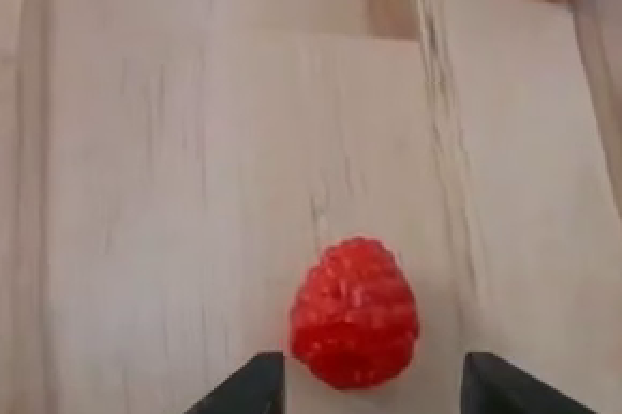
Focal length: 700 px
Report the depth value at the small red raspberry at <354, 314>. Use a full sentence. The depth of the small red raspberry at <354, 314> is 12.1 cm.
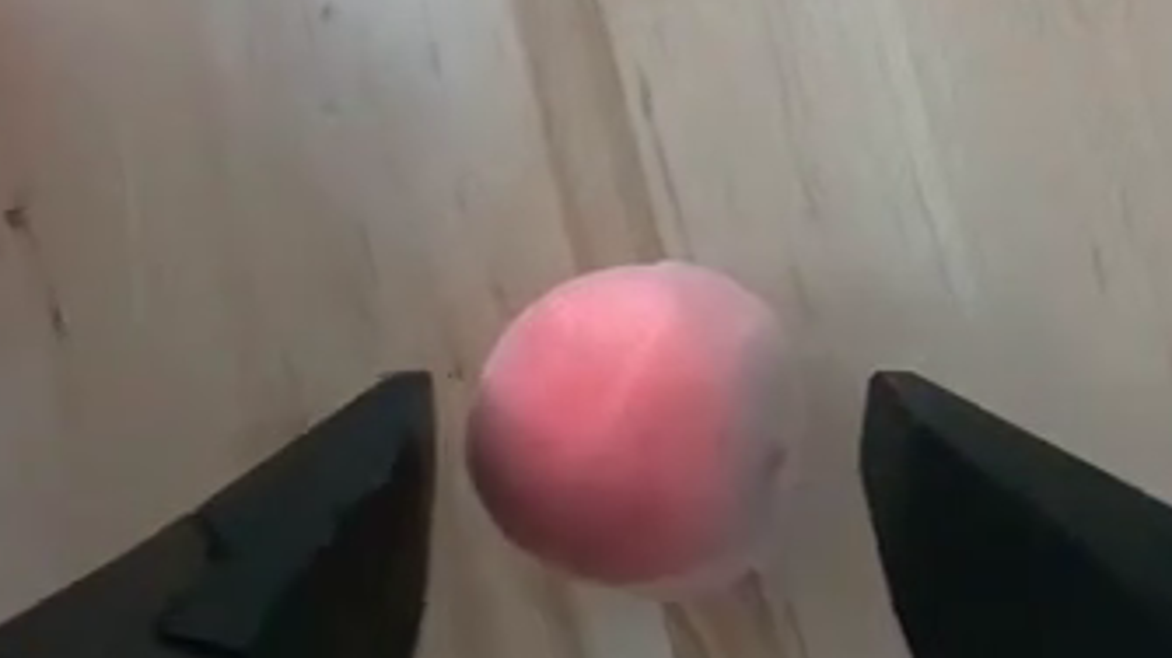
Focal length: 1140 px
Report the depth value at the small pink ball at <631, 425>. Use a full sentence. The depth of the small pink ball at <631, 425> is 9.5 cm.
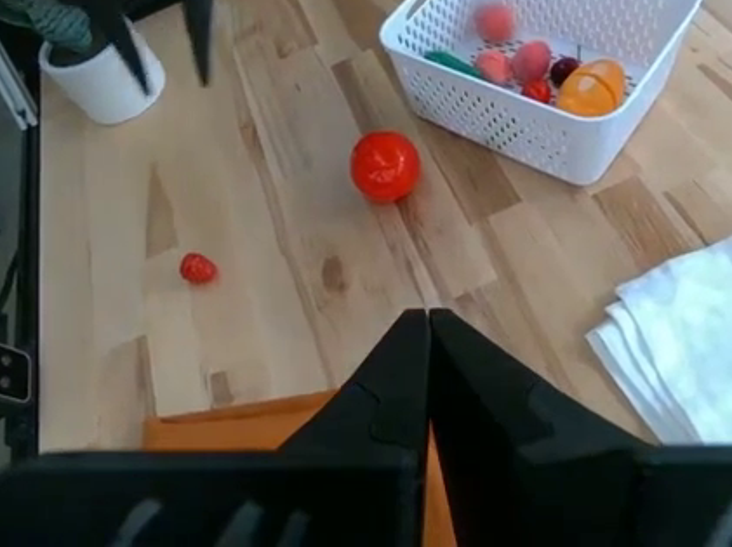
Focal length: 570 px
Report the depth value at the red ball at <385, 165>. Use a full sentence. The depth of the red ball at <385, 165> is 42.6 cm.
